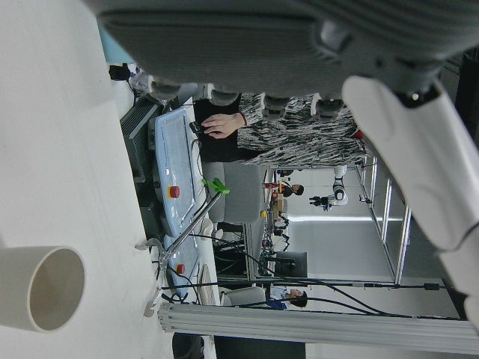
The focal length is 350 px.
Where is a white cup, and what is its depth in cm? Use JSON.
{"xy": [42, 278], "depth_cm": 36.1}
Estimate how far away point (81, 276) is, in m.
0.36
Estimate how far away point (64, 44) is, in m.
0.49
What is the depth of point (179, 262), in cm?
105.0
